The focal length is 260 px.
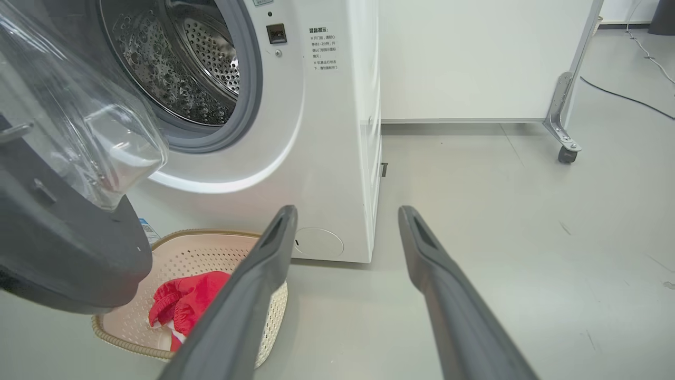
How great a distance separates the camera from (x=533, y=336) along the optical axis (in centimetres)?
42.1

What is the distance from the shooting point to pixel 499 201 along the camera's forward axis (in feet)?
2.197

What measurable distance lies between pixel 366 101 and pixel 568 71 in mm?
757

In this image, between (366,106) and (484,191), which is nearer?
(366,106)

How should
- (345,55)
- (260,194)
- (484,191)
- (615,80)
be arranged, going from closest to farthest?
(345,55) < (260,194) < (484,191) < (615,80)

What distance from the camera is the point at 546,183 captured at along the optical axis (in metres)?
0.701

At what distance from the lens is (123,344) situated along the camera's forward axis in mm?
348

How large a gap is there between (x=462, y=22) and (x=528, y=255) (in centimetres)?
62.8

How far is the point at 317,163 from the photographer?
0.387 metres

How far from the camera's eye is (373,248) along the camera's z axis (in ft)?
1.869

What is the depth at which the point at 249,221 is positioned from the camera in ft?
1.641

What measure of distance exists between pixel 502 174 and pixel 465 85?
0.302m

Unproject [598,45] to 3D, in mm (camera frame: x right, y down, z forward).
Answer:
(1821, -1114, 1662)

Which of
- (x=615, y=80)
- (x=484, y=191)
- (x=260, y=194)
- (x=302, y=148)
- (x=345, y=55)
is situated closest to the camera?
(x=345, y=55)

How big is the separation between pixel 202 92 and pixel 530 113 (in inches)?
39.47

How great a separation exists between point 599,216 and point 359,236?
1.974 feet

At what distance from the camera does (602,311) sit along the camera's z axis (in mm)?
434

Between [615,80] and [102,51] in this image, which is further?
[615,80]

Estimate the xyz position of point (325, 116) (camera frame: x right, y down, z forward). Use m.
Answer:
(-0.012, -0.117, 0.336)

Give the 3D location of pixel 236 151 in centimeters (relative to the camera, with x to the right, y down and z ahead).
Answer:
(-15.9, -9.0, 41.8)

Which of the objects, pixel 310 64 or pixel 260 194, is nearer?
pixel 310 64

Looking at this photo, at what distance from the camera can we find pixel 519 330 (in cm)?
43.2

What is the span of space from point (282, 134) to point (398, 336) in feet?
1.280
